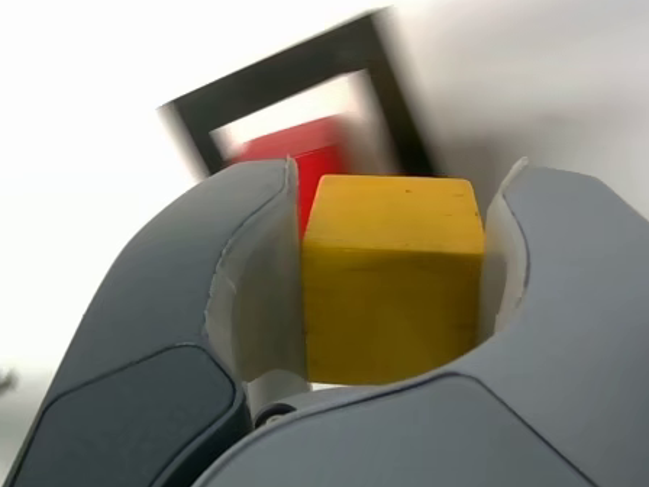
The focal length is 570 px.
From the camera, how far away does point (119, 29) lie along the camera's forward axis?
0.711 ft

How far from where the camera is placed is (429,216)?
0.127 metres

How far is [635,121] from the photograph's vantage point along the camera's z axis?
0.225 meters

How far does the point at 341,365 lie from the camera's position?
0.130m

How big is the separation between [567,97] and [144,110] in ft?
0.561

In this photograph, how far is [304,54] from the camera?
0.715 ft

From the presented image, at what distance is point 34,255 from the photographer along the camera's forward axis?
273mm

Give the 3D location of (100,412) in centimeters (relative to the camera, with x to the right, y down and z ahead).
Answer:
(-2.7, 2.0, 6.8)

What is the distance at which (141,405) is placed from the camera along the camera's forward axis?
6.8 centimetres

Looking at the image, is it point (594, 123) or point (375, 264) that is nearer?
point (375, 264)

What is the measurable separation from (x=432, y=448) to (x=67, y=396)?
4.5 cm

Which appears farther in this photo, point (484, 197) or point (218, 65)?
point (484, 197)

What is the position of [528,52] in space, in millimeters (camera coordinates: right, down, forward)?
(77, -72, 214)

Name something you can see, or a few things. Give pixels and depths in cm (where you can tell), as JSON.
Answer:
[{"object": "yellow cube", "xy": [391, 279], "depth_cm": 11.8}, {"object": "red cube", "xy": [290, 148]}]

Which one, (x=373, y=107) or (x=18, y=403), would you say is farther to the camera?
(x=18, y=403)

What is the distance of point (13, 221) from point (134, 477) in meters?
0.242

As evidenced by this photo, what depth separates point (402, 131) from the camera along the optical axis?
0.760 feet
